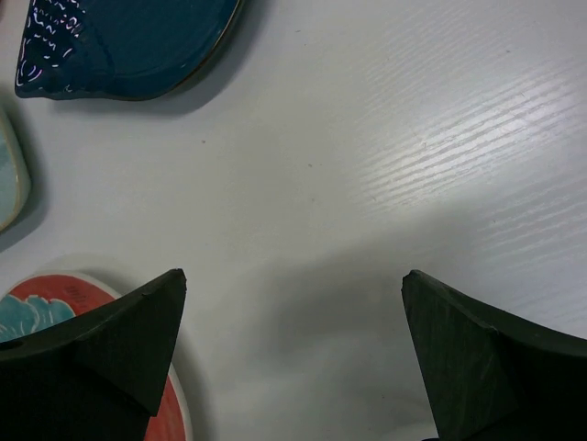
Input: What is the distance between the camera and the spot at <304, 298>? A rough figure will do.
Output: 22 cm
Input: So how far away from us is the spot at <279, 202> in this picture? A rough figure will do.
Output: 22 cm
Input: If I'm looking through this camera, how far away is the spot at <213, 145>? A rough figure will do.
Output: 23 cm
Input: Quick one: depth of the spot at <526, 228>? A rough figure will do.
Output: 17 cm
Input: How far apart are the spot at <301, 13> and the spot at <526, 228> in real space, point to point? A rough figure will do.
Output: 17 cm
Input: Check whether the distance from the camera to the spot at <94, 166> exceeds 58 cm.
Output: no
